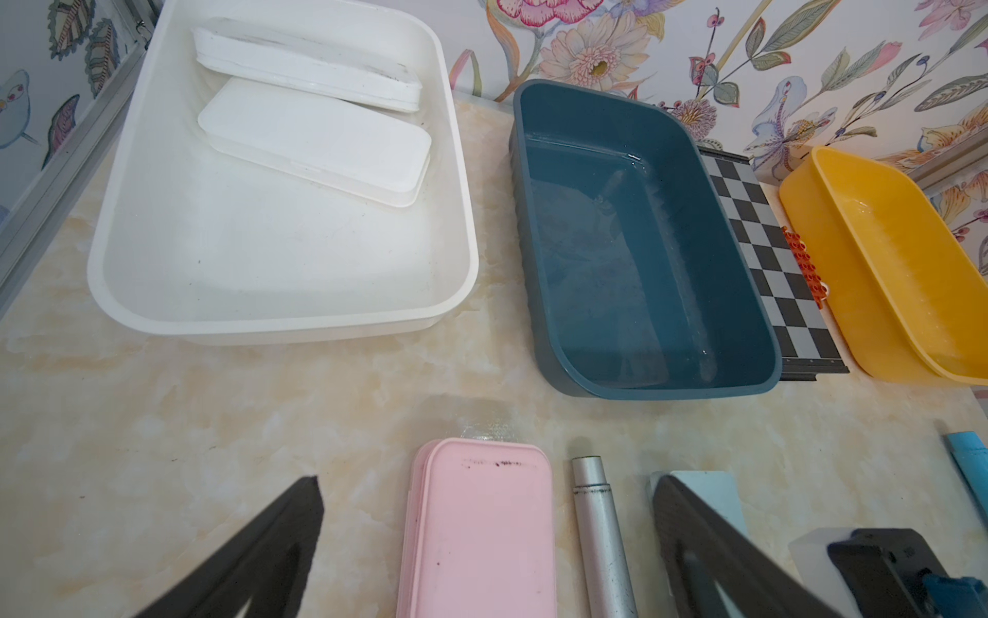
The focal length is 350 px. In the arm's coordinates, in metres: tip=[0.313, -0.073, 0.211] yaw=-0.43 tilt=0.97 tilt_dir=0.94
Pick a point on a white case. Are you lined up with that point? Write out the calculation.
White case: at (238, 48)
Going straight down, the gripper lands at: (428, 494)
Error right in the picture ≈ -0.196 m
Error up in the picture ≈ 0.334 m
Picture right, in the arm's axes = (cos(yaw), sin(yaw)) = (cos(-0.43), sin(-0.43)) = (0.909, -0.417)
Picture up, in the arm's axes = (-sin(yaw), cos(yaw)) = (0.417, 0.909)
Move = error right * picture right + error up * picture up = -0.196 * (0.909, -0.417) + 0.334 * (0.417, 0.909) = (-0.039, 0.385) m
New position = tip + move = (0.313, -0.073) + (-0.039, 0.385) = (0.274, 0.312) m
Distance to move = sqrt((-0.039)^2 + 0.385^2) = 0.387 m
Lined up (within 0.02 m)? 0.387 >= 0.02, so no
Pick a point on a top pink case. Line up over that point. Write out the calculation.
Top pink case: at (478, 554)
Going straight down, the gripper lands at: (428, 494)
Error right in the picture ≈ 0.033 m
Error up in the picture ≈ -0.030 m
Picture right, in the arm's axes = (cos(yaw), sin(yaw)) = (cos(-0.43), sin(-0.43)) = (0.909, -0.417)
Picture up, in the arm's axes = (-sin(yaw), cos(yaw)) = (0.417, 0.909)
Move = error right * picture right + error up * picture up = 0.033 * (0.909, -0.417) + (-0.030) * (0.417, 0.909) = (0.017, -0.041) m
New position = tip + move = (0.313, -0.073) + (0.017, -0.041) = (0.330, -0.114) m
Distance to move = sqrt(0.017^2 + (-0.041)^2) = 0.044 m
Lined up before the move (within 0.02 m)? 0.044 >= 0.02, so no
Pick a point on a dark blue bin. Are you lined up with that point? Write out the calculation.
Dark blue bin: at (650, 323)
Going straight down, the gripper lands at: (428, 494)
Error right in the picture ≈ 0.241 m
Error up in the picture ≈ 0.158 m
Picture right, in the arm's axes = (cos(yaw), sin(yaw)) = (cos(-0.43), sin(-0.43)) = (0.909, -0.417)
Picture up, in the arm's axes = (-sin(yaw), cos(yaw)) = (0.417, 0.909)
Move = error right * picture right + error up * picture up = 0.241 * (0.909, -0.417) + 0.158 * (0.417, 0.909) = (0.285, 0.043) m
New position = tip + move = (0.313, -0.073) + (0.285, 0.043) = (0.598, -0.030) m
Distance to move = sqrt(0.285^2 + 0.043^2) = 0.288 m
Lined up (within 0.02 m)? 0.288 >= 0.02, so no
